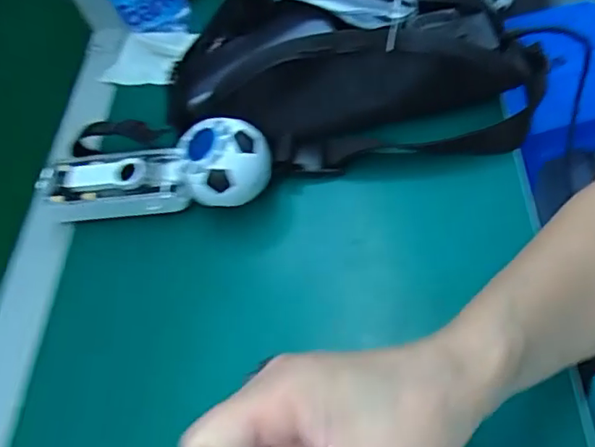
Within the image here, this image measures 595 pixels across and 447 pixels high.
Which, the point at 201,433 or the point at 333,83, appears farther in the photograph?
the point at 333,83

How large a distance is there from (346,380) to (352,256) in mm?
189

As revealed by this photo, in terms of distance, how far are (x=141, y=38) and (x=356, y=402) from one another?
1.475ft

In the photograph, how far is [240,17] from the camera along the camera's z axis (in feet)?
1.445

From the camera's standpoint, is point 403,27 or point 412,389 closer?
point 412,389

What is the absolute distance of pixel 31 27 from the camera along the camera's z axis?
2.946 ft

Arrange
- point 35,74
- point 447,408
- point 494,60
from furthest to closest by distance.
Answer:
point 35,74 → point 494,60 → point 447,408

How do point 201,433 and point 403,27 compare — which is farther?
point 403,27

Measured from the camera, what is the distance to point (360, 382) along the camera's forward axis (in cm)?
20.0

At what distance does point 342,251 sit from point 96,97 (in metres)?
0.317

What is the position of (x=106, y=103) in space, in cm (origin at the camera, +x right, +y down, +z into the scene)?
(-17.6, -11.4, 55.7)

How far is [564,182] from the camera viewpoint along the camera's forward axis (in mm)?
849

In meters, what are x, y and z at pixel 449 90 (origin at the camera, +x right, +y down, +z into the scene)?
(0.118, -0.103, 0.415)

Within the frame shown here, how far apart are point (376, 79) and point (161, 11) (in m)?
0.248

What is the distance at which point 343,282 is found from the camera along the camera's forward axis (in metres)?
0.379

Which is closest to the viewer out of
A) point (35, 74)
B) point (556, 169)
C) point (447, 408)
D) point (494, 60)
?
point (447, 408)

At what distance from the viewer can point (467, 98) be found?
1.382ft

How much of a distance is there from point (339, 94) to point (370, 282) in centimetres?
14.6

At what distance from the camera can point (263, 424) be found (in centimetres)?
20.2

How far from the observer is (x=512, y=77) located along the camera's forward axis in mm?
412

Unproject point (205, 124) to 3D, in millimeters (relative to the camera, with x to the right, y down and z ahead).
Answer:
(-63, -70, 404)

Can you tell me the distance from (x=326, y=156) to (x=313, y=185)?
0.082 feet

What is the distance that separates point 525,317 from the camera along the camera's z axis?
236 mm
